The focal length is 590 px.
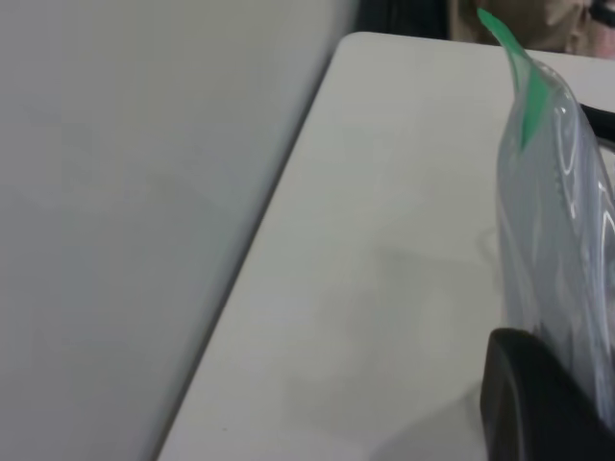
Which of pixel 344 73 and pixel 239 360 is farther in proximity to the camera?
pixel 344 73

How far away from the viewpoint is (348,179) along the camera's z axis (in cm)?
54.9

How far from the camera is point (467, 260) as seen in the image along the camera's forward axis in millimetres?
479

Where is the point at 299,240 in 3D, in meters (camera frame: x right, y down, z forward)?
(-0.013, 0.003, 0.501)

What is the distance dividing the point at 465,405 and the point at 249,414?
0.144 metres

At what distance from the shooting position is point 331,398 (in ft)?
1.318

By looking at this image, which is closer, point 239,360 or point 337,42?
point 239,360

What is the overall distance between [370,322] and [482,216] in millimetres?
147

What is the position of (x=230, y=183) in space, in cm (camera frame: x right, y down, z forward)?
(-7.1, -4.5, 49.6)

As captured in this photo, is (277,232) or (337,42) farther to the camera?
(337,42)

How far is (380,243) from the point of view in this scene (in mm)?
495

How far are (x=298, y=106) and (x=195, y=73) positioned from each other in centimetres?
21.7

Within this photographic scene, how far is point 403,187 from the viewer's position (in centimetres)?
53.7

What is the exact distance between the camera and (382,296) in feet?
1.503

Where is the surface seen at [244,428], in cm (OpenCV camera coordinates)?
(-4.6, 12.6, 38.9)

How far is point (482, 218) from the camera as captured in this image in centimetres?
50.8

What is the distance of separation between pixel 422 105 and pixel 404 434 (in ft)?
1.170

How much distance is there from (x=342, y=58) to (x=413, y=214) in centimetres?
25.8

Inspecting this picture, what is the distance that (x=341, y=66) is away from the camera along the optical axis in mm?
672

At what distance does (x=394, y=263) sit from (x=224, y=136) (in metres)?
0.171

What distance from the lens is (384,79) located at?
648 mm
